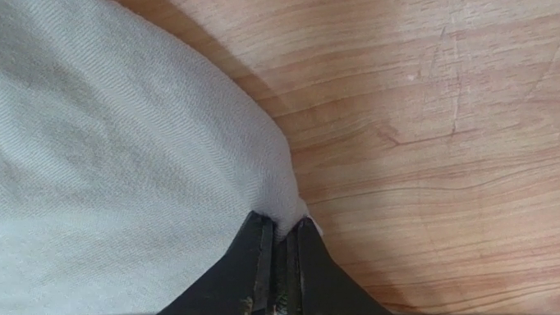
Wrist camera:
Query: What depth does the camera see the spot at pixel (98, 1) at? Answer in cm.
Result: around 12.2 cm
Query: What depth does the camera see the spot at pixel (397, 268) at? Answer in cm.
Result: around 16.0 cm
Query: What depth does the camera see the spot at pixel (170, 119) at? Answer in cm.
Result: around 13.5 cm
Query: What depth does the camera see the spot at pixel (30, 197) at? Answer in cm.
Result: around 15.3 cm
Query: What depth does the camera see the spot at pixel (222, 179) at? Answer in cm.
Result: around 14.2 cm
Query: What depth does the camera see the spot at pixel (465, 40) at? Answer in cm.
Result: around 12.1 cm
